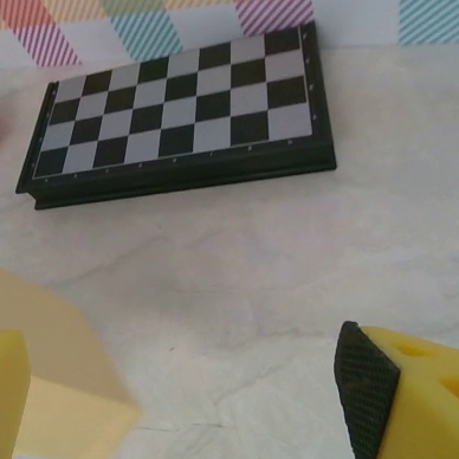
Q1. How far is it, along the gripper's heading, from the fingertips to the folding chessboard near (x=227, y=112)? No need to be exact.
A1. 41 centimetres.

